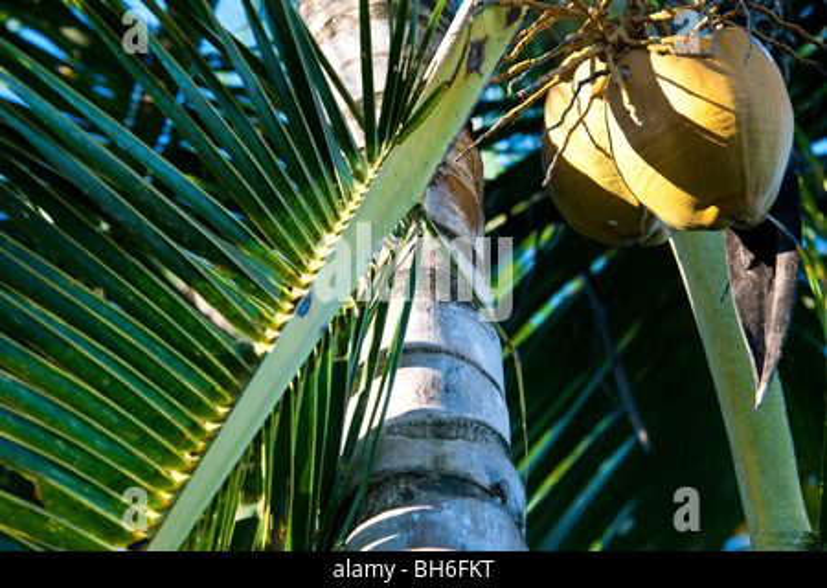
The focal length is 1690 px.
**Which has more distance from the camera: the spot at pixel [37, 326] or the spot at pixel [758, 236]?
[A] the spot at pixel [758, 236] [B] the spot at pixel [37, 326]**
A

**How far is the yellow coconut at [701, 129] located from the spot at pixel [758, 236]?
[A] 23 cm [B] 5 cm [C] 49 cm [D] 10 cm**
A

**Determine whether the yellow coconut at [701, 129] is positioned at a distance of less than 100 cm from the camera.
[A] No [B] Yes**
A

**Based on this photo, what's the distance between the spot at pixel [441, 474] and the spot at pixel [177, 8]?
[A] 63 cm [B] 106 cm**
A

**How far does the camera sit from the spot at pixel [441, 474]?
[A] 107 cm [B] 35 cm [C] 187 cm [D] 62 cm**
C

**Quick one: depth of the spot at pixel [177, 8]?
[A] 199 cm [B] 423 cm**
A

